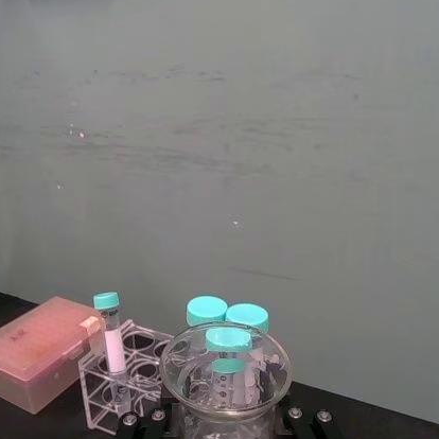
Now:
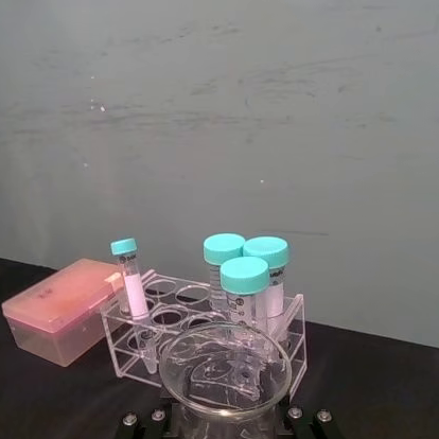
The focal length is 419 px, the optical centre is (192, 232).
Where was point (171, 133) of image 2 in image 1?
[149, 167]
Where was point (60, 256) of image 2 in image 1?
[23, 274]
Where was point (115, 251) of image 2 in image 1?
[97, 306]
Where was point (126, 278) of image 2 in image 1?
[106, 331]
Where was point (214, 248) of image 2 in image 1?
[197, 313]
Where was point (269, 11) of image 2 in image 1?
[256, 65]
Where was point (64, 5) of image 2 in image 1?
[51, 30]
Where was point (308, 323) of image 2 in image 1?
hidden
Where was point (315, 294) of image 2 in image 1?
[278, 334]
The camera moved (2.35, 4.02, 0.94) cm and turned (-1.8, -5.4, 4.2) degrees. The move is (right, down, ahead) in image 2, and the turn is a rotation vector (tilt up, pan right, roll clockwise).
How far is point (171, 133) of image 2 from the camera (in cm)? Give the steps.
Match in image 1: (149, 167)
Lens distortion: small
Without the rotation = (149, 167) rotated by (1.8, 5.4, -4.2) degrees = (183, 156)
Parallax in y = 156 - 133 = 23 px
Pixels from centre = 156 - 232 = -76 px
Depth = (focal length × move down - pixels from centre × move ahead) / parallax = (419 × 4.02 - (-76) × 0.94) / 23 = (1684.38 - (-71.44)) / 23 = 1755.82 / 23 = 76.3 cm
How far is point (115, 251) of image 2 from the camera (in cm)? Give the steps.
Match in image 1: (97, 306)
Lens distortion: small
Without the rotation = (97, 306) rotated by (1.8, 5.4, -4.2) degrees = (143, 297)
Parallax in y = 297 - 251 = 46 px
Pixels from centre = 297 - 232 = 65 px
Depth = (focal length × move down - pixels from centre × move ahead) / parallax = (419 × 4.02 - 65 × 0.94) / 46 = (1684.38 - 61.1) / 46 = 1623.28 / 46 = 35.3 cm
